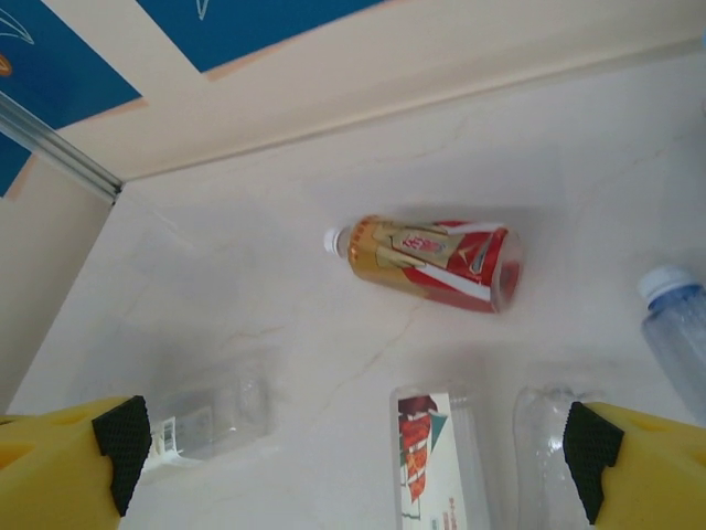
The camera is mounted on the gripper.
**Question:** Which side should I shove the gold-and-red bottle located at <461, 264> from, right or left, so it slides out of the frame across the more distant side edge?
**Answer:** right

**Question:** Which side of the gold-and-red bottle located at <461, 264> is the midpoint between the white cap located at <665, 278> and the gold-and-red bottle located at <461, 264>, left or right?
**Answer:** right

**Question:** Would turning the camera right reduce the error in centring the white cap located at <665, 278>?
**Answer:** yes

